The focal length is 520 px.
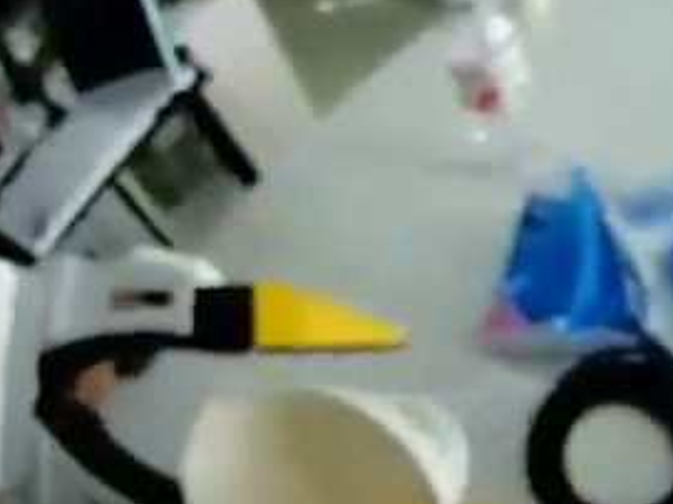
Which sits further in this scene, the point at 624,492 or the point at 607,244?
the point at 607,244

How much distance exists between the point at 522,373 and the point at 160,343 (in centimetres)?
22.5

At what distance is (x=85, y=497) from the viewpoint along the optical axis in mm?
154

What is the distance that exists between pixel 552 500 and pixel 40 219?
1.771ft

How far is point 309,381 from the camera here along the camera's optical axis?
38.3cm

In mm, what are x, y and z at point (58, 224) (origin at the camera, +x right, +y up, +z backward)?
(-283, 30, -481)

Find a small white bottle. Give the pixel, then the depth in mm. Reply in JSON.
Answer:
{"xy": [480, 63], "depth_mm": 365}

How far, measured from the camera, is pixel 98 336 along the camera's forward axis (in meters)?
0.166

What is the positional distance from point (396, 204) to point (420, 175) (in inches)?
1.64

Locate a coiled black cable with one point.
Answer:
[624, 440]

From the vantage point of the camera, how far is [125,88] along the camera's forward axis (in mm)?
617

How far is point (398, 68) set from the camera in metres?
0.674

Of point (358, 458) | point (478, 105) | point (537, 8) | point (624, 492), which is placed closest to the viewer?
point (358, 458)

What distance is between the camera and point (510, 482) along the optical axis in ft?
0.857

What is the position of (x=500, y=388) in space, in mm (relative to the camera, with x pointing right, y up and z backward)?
(99, -84, -304)

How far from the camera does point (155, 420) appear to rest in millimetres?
431

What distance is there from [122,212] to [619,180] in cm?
150.3

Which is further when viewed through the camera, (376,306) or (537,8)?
(537,8)

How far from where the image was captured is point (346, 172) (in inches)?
21.54
